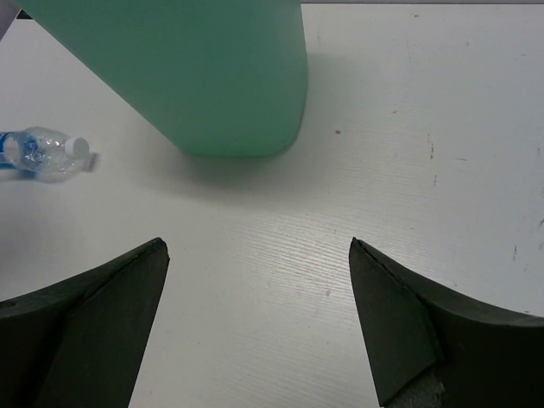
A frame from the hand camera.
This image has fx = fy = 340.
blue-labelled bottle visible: Yes
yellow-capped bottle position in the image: No yellow-capped bottle in view
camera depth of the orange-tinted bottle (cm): No orange-tinted bottle in view
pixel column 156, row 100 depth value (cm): 32
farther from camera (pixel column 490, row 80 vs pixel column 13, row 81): pixel column 13, row 81
